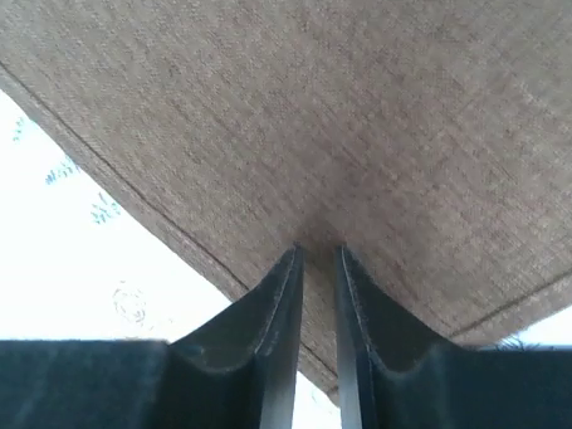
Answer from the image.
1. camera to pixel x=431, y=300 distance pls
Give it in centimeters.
I'd estimate 14.6cm.
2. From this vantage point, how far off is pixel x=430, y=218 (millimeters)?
Depth: 136mm.
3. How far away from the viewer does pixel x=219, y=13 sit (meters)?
That's 0.134m.
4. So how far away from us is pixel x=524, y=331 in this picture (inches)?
5.5in from the camera.
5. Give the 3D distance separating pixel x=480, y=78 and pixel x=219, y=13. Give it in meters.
Somewhere around 0.072m.
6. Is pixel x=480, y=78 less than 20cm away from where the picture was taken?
Yes.
